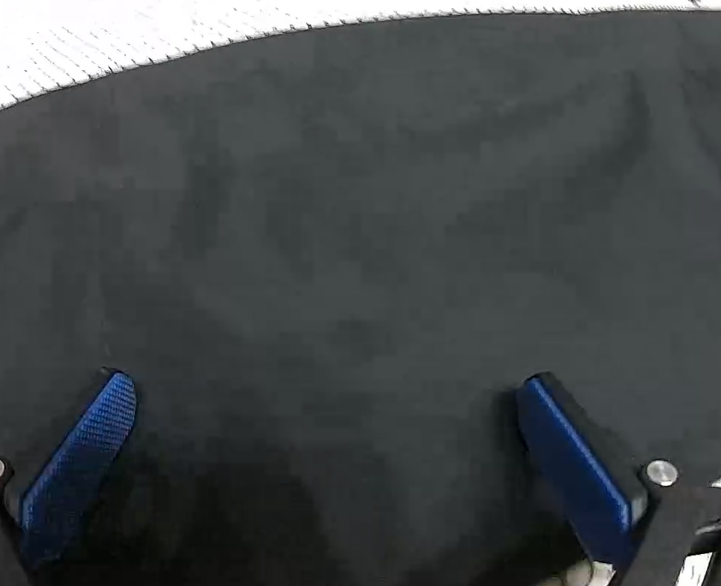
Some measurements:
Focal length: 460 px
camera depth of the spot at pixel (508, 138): 7.4 inches
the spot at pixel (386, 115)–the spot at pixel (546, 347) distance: 4.6 inches
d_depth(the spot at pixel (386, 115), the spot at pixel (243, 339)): 2.1 inches
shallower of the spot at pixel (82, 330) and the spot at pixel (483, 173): The spot at pixel (82, 330)
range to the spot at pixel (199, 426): 4.7 inches
